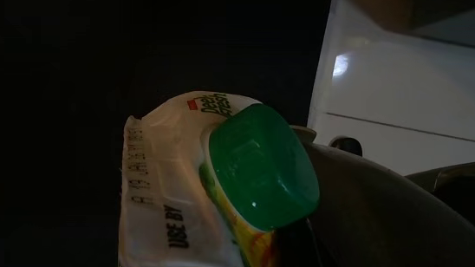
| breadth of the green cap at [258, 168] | 1.9 centimeters |
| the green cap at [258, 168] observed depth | 6.7 centimeters |
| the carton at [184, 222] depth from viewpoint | 6.7 centimeters |
